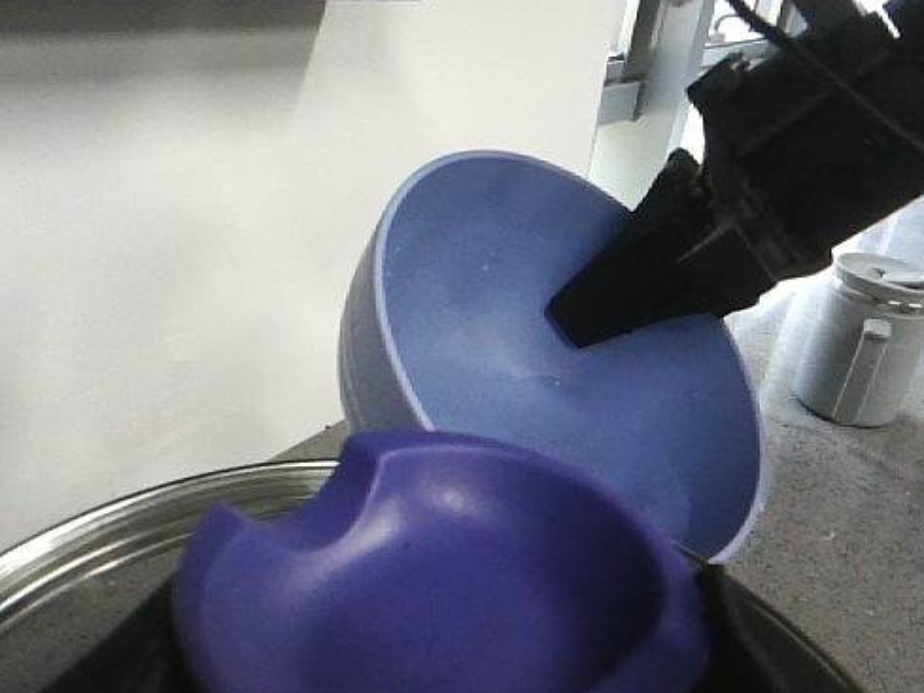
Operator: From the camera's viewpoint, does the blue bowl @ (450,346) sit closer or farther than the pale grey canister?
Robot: Closer
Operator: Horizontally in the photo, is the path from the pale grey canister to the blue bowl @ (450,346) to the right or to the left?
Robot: Left
